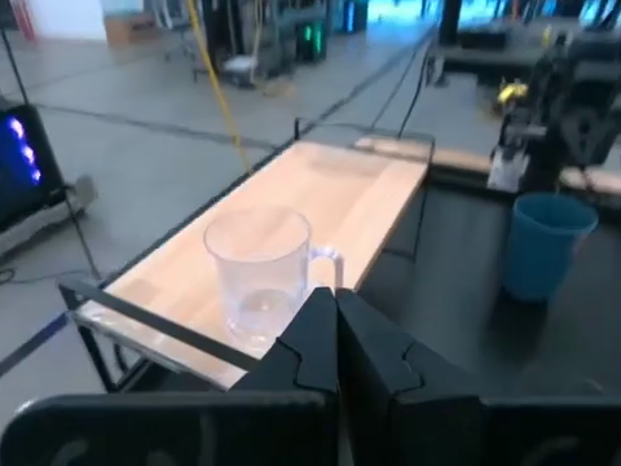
Operator: Estimate depth: the shelf at (364,207).
Robot: 0.48m.
Operator: Depth ordering question: point (344,45) in front of point (86,155) relative to the camera?
Robot: No.
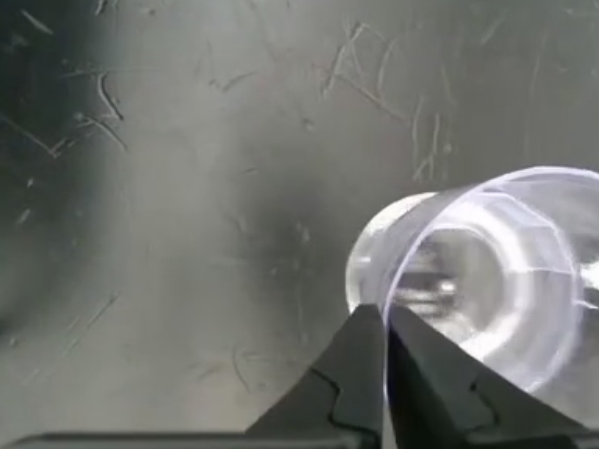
Operator: Estimate depth: point (377,204).
Robot: 0.19m.
Operator: Depth ordering question: point (405,373) in front of point (551,312) relative to the camera?
Robot: Yes.
